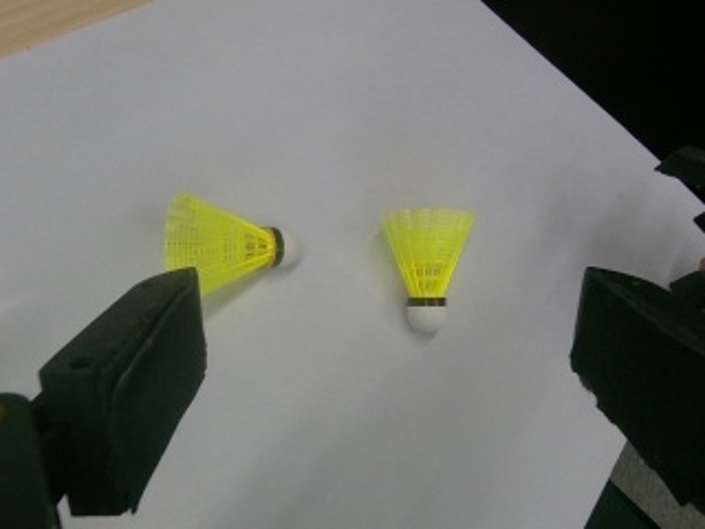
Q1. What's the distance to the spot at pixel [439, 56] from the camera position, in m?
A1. I'd estimate 0.456 meters.

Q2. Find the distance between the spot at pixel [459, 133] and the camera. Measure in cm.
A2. Somewhere near 42.4 centimeters.

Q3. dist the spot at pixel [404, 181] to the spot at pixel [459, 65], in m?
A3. About 0.160 meters, straight-line.

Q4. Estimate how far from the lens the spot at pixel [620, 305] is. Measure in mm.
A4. That's 83 millimeters.

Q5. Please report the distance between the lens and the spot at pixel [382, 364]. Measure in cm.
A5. Somewhere near 31.7 centimeters.

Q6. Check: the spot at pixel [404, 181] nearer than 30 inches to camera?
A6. yes

